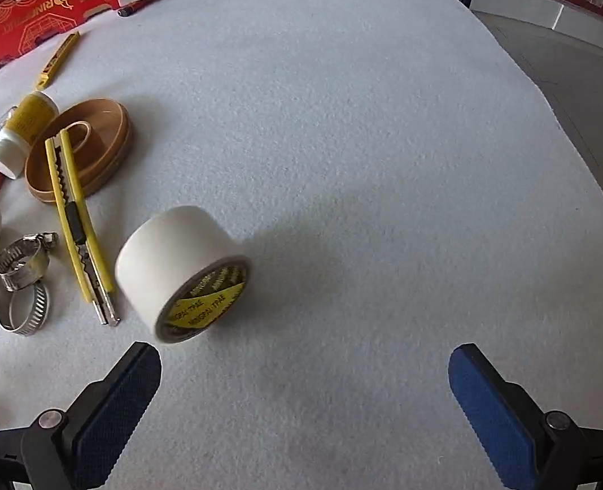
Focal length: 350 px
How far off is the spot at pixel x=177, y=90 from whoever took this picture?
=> 8.6 inches.
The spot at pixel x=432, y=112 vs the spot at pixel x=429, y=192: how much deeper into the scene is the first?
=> 1.1 inches.
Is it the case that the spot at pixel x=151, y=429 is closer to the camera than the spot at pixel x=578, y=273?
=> Yes.
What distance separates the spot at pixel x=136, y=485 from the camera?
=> 4.1 inches.
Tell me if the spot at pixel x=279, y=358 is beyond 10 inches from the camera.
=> No.
